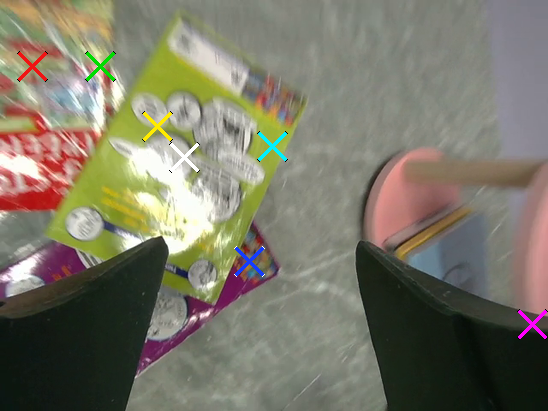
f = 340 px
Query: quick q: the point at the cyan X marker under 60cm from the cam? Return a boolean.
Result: true
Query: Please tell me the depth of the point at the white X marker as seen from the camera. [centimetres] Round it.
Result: Maybe 27cm.
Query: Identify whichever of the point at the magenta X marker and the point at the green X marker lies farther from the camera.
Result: The point at the green X marker is the farther one.
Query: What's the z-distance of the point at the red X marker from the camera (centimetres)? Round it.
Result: It's 23cm away.
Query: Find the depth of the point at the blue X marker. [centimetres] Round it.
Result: 32cm, roughly.
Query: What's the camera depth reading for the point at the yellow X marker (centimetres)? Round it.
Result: 26cm or so.
